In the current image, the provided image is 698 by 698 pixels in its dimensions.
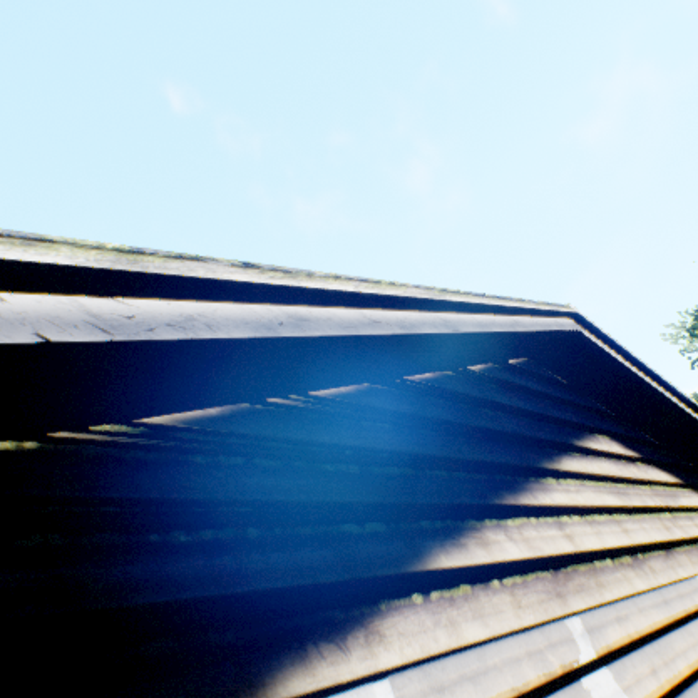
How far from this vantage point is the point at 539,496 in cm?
303

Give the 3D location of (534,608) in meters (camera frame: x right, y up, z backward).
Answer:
(0.83, -1.16, -2.25)

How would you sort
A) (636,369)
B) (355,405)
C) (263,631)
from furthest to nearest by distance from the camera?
(636,369) > (355,405) > (263,631)

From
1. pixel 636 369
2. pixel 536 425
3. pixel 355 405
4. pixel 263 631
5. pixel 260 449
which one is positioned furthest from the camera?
pixel 636 369

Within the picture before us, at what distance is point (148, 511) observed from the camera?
1.57 meters

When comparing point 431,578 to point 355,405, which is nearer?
point 431,578

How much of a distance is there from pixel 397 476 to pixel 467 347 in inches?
49.5

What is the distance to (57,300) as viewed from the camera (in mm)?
1196

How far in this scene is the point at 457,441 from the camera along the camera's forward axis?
2898 millimetres

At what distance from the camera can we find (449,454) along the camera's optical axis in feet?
9.01

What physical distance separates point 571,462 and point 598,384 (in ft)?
5.55

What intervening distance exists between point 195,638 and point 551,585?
179cm

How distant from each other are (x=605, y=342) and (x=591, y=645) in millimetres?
3096

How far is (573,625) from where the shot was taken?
2332mm

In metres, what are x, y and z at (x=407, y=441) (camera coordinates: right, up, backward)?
(0.30, -0.46, -2.60)

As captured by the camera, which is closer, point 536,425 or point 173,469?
point 173,469

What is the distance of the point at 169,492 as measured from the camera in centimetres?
165

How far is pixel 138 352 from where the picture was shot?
4.21ft

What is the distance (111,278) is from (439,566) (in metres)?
1.59

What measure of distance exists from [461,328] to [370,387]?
0.55m

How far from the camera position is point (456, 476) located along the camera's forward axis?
2.64m

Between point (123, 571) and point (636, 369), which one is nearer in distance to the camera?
point (123, 571)

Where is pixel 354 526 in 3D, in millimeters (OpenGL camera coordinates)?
(26, -665, -1979)
